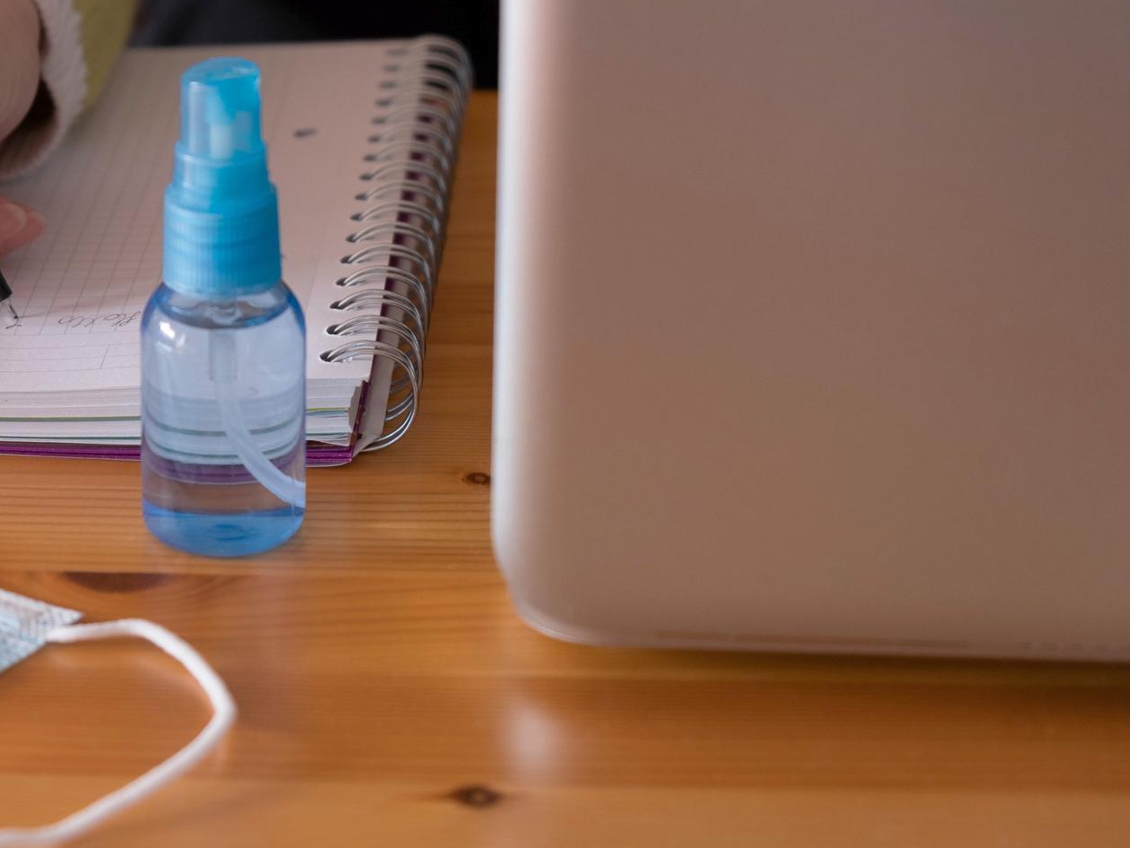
Measured from the camera, the mask ear loop at (7,838) is 0.44 meters away.
The distance from the camera to the spray nozzle at (219,186) is 0.47 meters.
The spray nozzle at (219,186) lies at a distance from the spiral notebook at (79,281) of about 0.13 meters.
Measured from the camera, the metal spiral binding is 0.61 meters away.
The vector from the hand sanitizer bottle at (224,337) to the mask ear loop at (7,838) has a length of 0.11 meters.
The hand sanitizer bottle at (224,337) has a depth from the camera of 0.49 meters.
Given the spiral notebook at (79,281) and the spot at (672,562), the farther one from the lens is the spiral notebook at (79,281).
Measured from the camera, the spot at (661,446) is 0.45 meters away.
